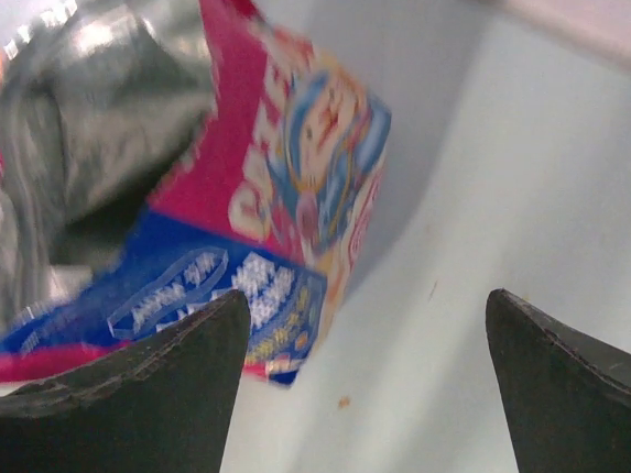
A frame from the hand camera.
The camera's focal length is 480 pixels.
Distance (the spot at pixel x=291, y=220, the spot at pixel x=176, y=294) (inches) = 3.1
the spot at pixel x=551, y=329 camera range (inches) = 3.9
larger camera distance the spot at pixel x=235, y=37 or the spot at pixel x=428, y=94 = spot at pixel x=428, y=94
